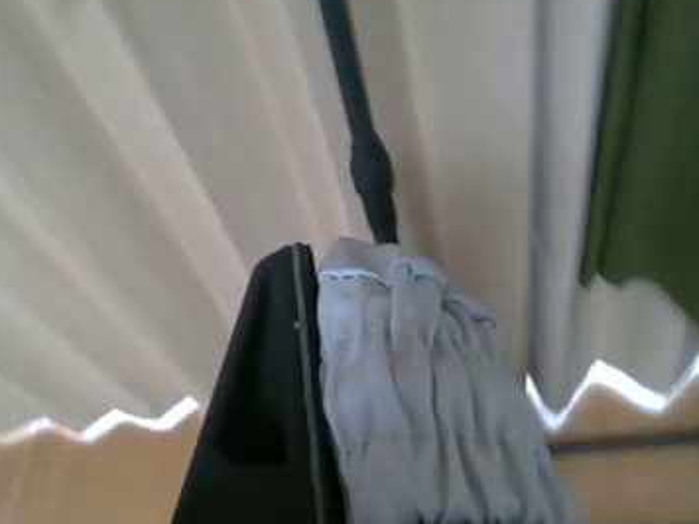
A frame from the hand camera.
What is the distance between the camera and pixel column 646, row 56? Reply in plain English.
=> Looks like 70.9 cm.
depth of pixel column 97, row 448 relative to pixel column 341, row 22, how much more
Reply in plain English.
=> Around 93.0 cm deeper.
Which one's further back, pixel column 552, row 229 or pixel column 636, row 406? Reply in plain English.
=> Pixel column 636, row 406 is the farther one.
